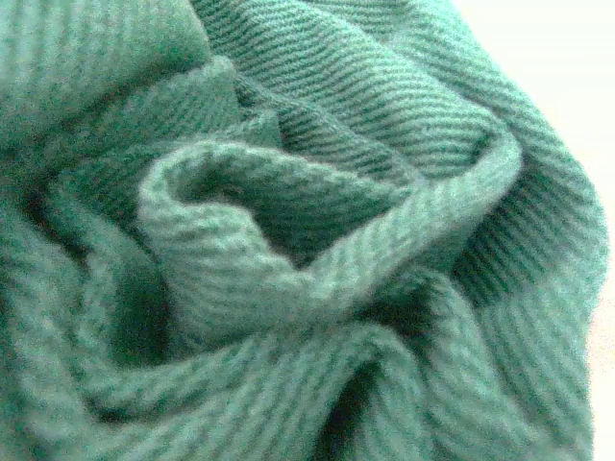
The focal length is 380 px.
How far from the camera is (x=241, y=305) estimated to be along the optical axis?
0.210 ft

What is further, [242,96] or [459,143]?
[242,96]

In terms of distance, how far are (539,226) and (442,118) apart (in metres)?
0.031

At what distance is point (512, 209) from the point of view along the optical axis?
0.083m

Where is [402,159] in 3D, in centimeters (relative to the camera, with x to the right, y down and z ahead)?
(2.2, -1.7, 8.7)

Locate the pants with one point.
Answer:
(317, 251)

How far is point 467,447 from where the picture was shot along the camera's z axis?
5.6 centimetres

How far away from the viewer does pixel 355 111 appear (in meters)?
0.094

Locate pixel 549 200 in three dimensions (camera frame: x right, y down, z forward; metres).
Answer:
(0.052, -0.007, 0.080)

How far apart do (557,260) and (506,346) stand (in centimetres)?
2.1

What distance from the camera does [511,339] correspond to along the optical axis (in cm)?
7.2

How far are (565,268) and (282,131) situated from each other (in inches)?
2.85

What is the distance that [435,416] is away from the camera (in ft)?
0.203

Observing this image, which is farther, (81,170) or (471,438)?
(81,170)

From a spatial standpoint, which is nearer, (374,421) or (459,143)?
(374,421)

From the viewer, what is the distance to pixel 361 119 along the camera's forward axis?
0.306ft

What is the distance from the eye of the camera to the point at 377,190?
0.079 m
